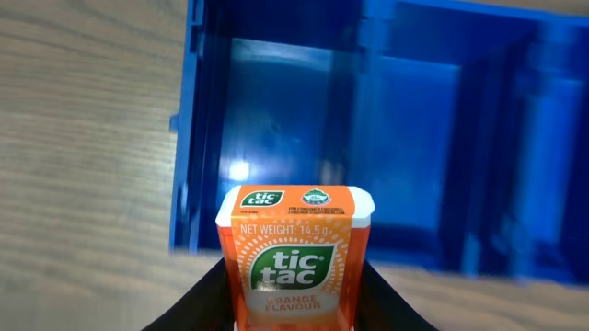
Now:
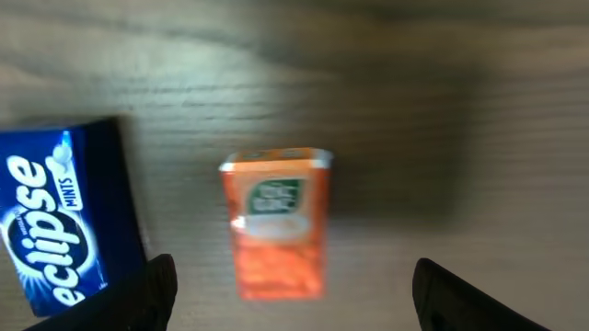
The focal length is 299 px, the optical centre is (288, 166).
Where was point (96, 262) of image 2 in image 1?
out of view
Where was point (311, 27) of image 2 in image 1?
[544, 313]
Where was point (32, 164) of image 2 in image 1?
out of view
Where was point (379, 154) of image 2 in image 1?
out of view
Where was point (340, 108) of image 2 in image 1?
out of view
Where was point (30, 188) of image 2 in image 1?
out of view
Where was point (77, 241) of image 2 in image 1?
out of view
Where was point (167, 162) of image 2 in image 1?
out of view
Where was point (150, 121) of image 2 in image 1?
out of view
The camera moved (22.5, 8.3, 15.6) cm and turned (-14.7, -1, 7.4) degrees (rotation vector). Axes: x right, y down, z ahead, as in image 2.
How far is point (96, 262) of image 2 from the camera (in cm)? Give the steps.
Match in image 1: out of view, so can't triangulate
Depth by eye ~ 11.7 cm
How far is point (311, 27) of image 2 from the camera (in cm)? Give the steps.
Match in image 1: (544, 313)
Lens distortion: small
Without the rotation = (544, 313) rotated by (14.7, 1, -7.4) degrees = (545, 197)
Parallax in x = 545 - 311 = 234 px
Pixels from centre = 545 - 288 = 257 px
Depth = (focal length * move right - pixels from centre * move ahead) / parallax = (299 * 22.5 - 257 * 15.6) / 234 = (6727.5 - 4009.2) / 234 = 2718.3 / 234 = 11.6 cm
